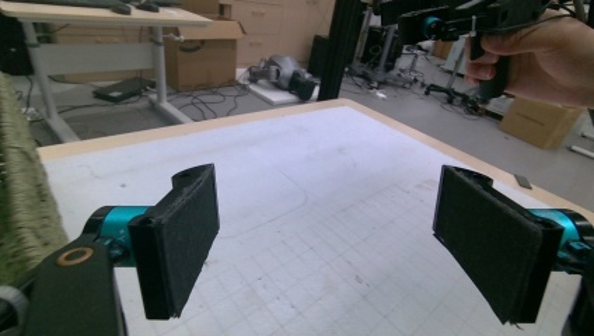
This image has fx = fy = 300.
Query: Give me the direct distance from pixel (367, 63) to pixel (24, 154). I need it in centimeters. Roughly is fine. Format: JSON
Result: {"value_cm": 397}
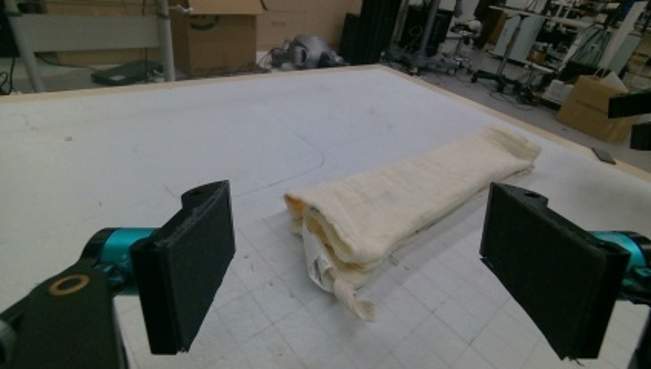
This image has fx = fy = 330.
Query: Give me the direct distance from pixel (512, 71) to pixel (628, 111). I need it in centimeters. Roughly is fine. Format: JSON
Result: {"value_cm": 382}
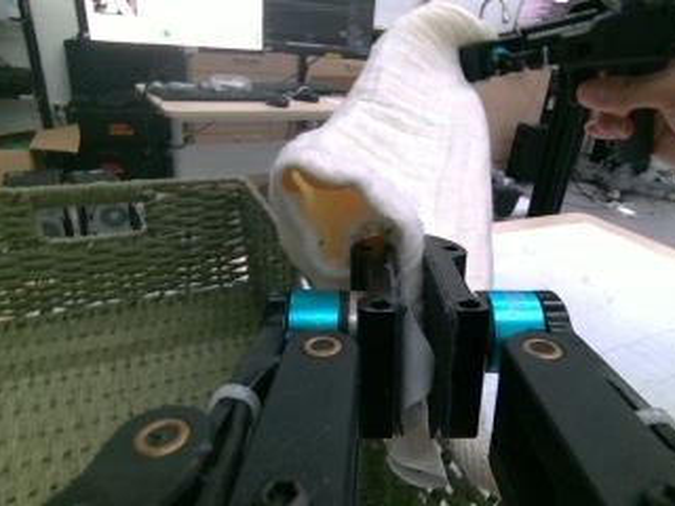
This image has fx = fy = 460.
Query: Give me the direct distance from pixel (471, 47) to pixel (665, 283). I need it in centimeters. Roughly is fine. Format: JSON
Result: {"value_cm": 45}
